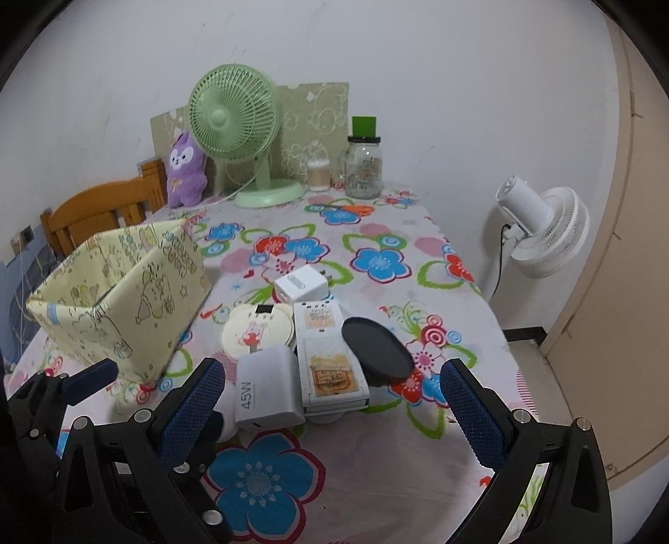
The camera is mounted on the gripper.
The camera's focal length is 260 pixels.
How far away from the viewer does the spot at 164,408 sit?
6.7 cm
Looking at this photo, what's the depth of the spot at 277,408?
15.1 cm
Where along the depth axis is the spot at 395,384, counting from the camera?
19.7 cm
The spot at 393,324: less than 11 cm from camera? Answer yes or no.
no
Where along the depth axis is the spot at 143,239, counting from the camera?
25.0 cm
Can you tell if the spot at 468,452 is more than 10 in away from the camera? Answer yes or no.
no
